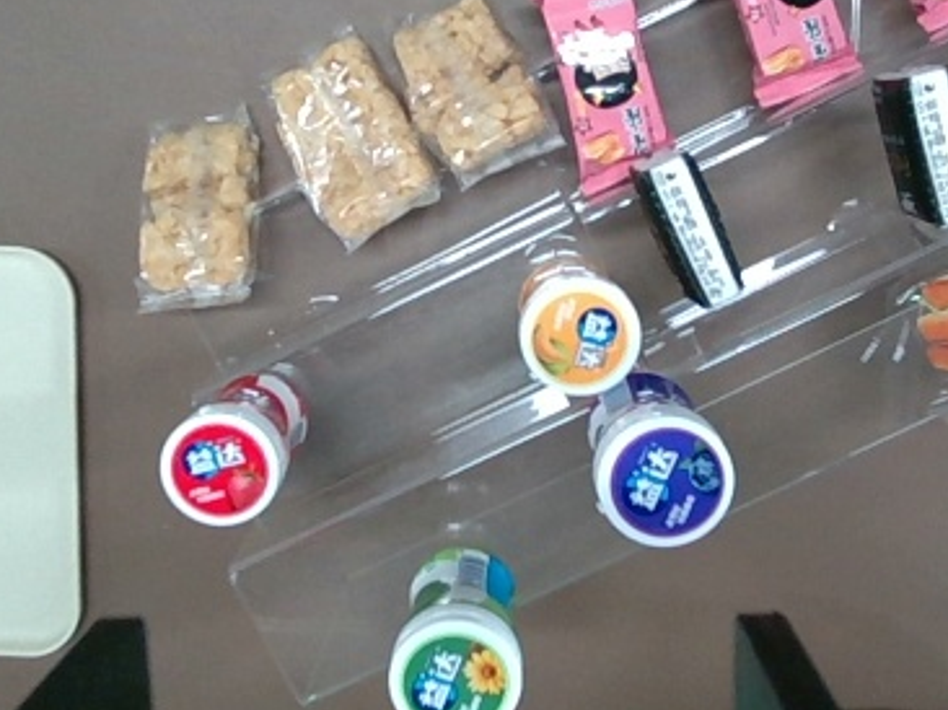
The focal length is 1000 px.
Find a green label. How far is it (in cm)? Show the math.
Position in the image: (459, 680)
Edge pixels: (409, 665), (501, 702)
Apparent span = √((501 − 409)² + (702 − 665)²) = 99 px
Real span ≈ 4.0 cm
Distance = focal length × real span / apparent span = 1000 × 4.0 / 99 = 40.4 cm
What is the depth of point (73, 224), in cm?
61.0
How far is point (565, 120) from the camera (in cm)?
59.4
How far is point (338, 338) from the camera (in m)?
0.619
